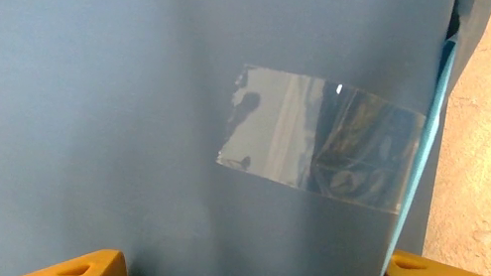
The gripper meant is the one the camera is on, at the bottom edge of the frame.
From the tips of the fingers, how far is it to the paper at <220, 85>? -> 4.3 centimetres
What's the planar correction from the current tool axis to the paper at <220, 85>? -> left 0.5 centimetres, up 4.0 centimetres
